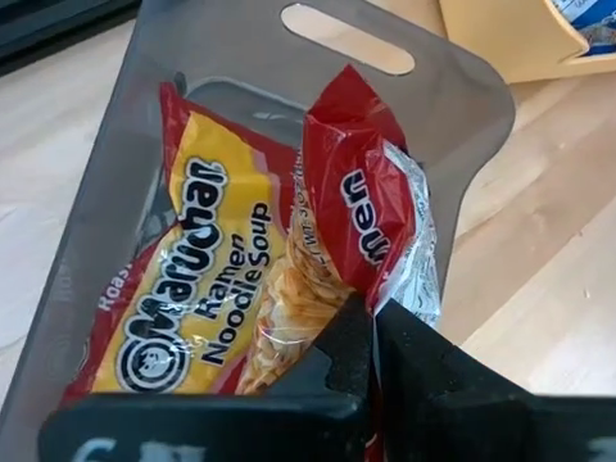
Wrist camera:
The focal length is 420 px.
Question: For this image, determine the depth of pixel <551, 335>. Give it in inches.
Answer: The depth is 10.1 inches.

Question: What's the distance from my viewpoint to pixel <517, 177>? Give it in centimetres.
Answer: Depth: 26.0 centimetres.

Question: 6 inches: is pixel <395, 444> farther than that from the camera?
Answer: nope

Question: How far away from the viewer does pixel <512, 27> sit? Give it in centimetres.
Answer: Its depth is about 20.8 centimetres.

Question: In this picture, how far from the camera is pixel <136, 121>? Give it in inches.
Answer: Close to 7.8 inches.

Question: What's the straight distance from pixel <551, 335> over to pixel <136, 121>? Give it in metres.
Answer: 0.270 metres

